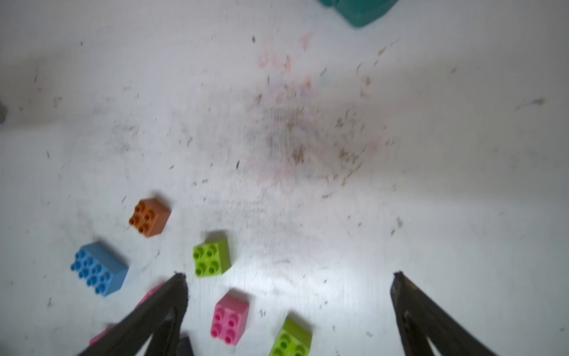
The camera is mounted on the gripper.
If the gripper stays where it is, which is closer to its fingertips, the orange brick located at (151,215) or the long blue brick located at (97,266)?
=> orange brick
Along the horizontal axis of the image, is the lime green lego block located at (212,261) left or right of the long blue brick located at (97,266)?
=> right
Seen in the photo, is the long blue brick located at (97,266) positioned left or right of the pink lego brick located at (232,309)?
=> left
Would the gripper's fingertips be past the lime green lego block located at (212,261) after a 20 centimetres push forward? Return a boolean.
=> true
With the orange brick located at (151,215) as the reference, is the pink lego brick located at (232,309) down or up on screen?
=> down
